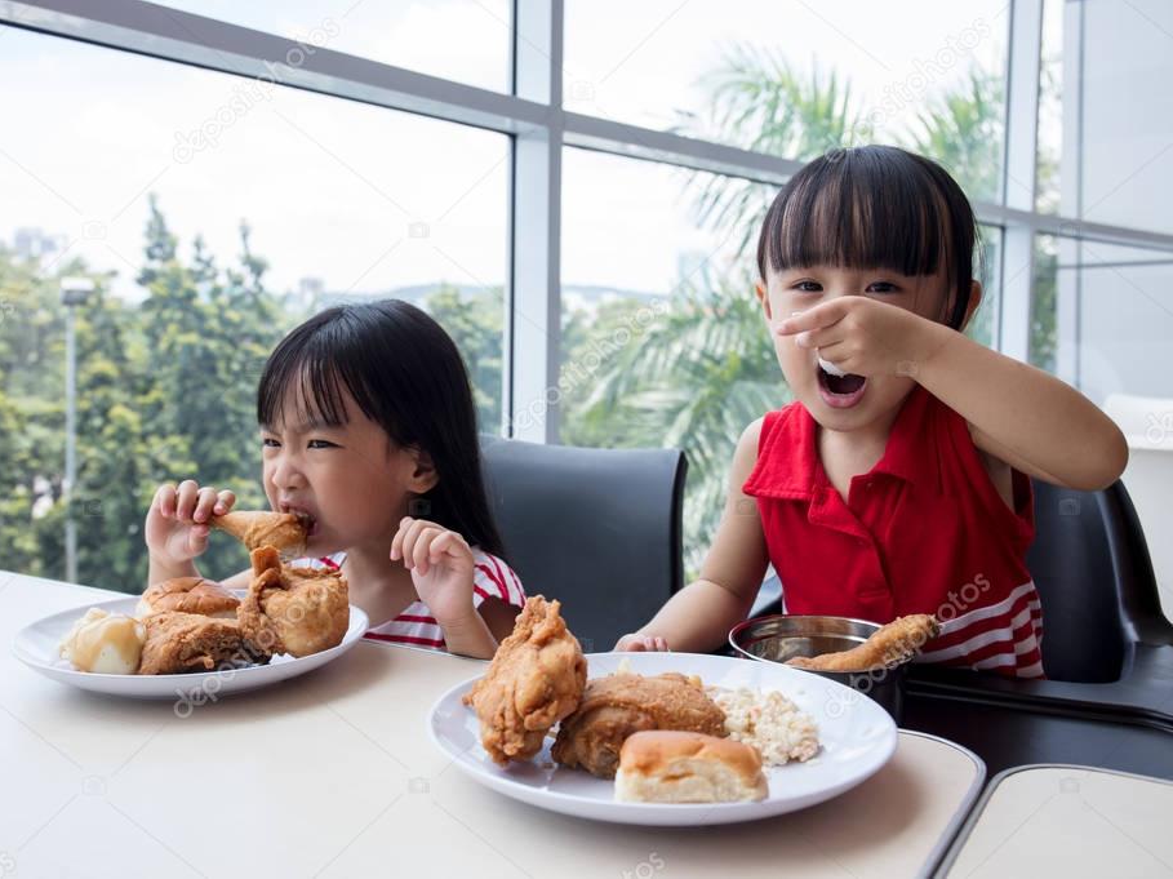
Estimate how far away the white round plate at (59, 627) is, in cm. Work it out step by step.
Endpoints: (16, 638), (347, 651)
True size ≈ 28.7 cm
Size in the image = √((347 - 16)² + (651 - 638)²) = 331 px
Focal length ≈ 980 px
Depth = focal length × true size / size in the image = 980 × 28.7 / 331 = 85.0 cm
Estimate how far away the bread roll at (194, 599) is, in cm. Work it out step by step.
Endpoints: (140, 599), (239, 598)
True size ≈ 10.1 cm
Size in the image = √((239 - 140)² + (599 - 598)²) = 99 px
Depth = focal length × true size / size in the image = 980 × 10.1 / 99 = 100.0 cm
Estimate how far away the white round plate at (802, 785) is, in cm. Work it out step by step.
Endpoints: (432, 738), (897, 738)
True size ≈ 31.9 cm
Size in the image = 897 - 432 = 465 px
Depth = focal length × true size / size in the image = 980 × 31.9 / 465 = 67.2 cm
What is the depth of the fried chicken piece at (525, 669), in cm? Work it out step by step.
Endpoints: (567, 624), (484, 751)
True size ≈ 10.2 cm
Size in the image = √((567 - 484)² + (751 - 624)²) = 152 px
Depth = focal length × true size / size in the image = 980 × 10.2 / 152 = 65.8 cm
